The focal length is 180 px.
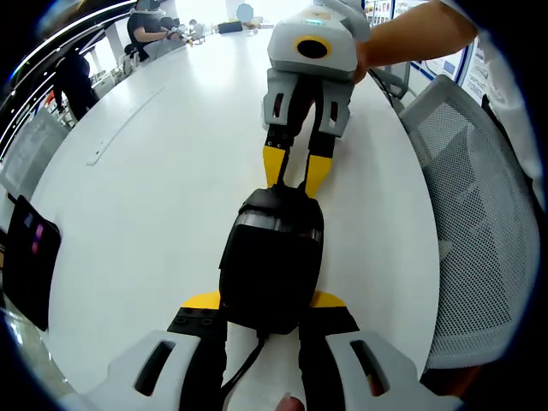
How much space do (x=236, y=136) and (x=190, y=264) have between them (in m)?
0.174

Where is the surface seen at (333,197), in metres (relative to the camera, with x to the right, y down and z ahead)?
(0.069, -0.012, 0.186)

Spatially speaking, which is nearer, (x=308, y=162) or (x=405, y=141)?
(x=308, y=162)

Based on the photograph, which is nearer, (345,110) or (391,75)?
(345,110)

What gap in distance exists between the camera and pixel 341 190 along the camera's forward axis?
0.189 metres

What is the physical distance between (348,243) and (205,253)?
13.8 centimetres

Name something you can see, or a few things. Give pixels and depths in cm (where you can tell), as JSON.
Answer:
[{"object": "case", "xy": [273, 258], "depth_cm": 6.8}, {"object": "grey mesh chair", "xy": [479, 213]}]

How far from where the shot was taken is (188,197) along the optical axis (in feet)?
0.623

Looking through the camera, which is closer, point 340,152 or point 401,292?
point 401,292

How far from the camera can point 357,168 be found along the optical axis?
20.4cm

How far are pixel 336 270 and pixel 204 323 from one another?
0.124 metres

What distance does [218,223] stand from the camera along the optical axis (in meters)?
0.175

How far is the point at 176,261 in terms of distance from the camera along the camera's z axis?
0.157 meters

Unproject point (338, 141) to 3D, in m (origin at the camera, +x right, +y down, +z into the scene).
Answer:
(0.096, -0.093, 0.226)

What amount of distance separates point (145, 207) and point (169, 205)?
0.128ft

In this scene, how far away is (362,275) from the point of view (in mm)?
148

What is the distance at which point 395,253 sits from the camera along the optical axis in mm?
155

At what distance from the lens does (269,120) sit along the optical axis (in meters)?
0.158
